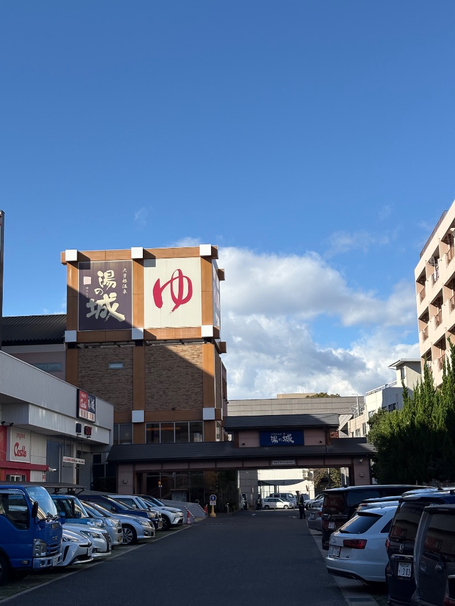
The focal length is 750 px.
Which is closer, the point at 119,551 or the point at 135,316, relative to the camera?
the point at 119,551

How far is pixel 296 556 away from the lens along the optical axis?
872 inches

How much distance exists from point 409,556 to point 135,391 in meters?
51.2

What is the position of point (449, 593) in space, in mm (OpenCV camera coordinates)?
(1961, 2575, 6664)

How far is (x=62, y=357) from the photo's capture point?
6194cm

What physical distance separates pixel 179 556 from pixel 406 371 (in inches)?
2254

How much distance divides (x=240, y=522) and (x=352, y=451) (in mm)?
10747

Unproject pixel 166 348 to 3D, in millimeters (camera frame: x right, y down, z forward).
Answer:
(-4910, 3712, 61031)

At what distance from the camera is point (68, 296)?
62.5 metres

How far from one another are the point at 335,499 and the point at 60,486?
845cm

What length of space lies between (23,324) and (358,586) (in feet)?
178

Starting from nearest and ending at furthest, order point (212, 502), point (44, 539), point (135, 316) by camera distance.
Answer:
point (44, 539), point (212, 502), point (135, 316)

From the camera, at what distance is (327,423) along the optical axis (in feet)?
171

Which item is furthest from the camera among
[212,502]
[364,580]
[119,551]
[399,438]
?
[212,502]

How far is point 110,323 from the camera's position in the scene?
61.7 metres

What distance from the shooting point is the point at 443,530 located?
24.0 feet

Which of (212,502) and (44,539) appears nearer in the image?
(44,539)

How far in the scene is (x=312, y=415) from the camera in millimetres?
52781

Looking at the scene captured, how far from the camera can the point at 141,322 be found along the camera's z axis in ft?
201

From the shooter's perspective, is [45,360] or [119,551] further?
[45,360]

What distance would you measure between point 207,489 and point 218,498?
1669 millimetres

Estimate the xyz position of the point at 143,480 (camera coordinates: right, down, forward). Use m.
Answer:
(-6.27, 13.24, 56.25)

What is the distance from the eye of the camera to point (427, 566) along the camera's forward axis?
7316 mm
